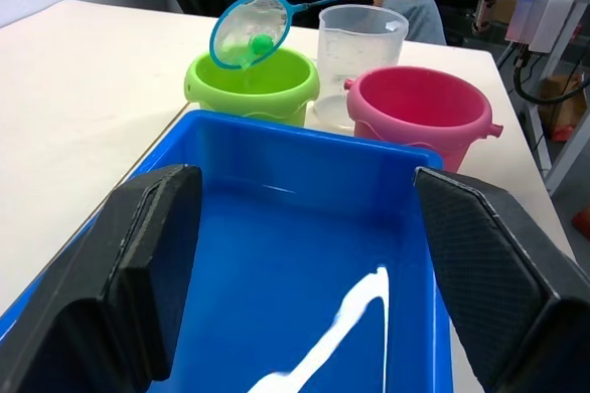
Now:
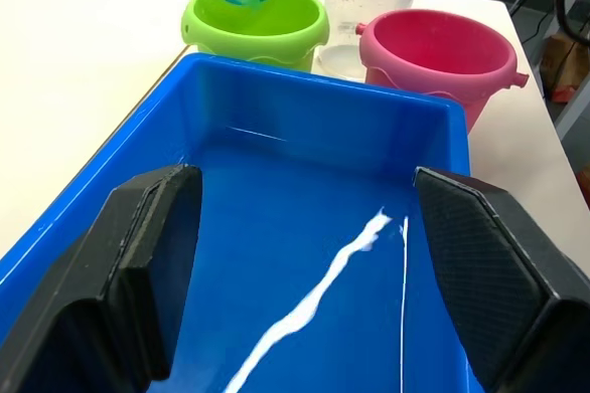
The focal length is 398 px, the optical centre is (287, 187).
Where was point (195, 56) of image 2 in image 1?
[196, 113]
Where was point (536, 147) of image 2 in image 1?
[521, 190]
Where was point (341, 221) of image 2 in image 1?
[332, 265]
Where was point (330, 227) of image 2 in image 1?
[322, 271]
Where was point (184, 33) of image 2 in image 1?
[187, 91]
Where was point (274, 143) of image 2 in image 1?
[269, 191]
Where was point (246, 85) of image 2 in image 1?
[242, 139]
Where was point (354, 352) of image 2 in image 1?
[343, 392]
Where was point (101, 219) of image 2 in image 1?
on the gripper
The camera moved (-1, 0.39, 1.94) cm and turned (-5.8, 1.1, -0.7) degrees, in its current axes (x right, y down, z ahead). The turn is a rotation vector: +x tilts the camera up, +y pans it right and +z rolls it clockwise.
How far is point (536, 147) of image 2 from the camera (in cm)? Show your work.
Match in image 1: (521, 190)
Lens distortion: small
With the camera's turn undone = (521, 190) rotated by (5.8, -1.1, 0.7) degrees = (512, 153)
Shift in x = 512 - 536 = -24 px
Pixels from centre = 512 - 287 = 225 px
Depth = (focal length × move right - pixels from centre × move ahead) / shift = (398 × (-1) - 225 × 1.94) / (-24) = (-398 - 436.5) / (-24) = -834.5 / (-24) = 34.8 cm
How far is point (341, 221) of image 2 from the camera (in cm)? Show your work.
Match in image 1: (332, 265)
Lens distortion: small
With the camera's turn undone = (332, 265) rotated by (5.8, -1.1, 0.7) degrees = (323, 224)
Shift in x = 323 - 341 = -18 px
Pixels from centre = 323 - 287 = 36 px
Depth = (focal length × move right - pixels from centre × move ahead) / shift = (398 × (-1) - 36 × 1.94) / (-18) = (-398 - 69.84) / (-18) = -467.84 / (-18) = 26.0 cm
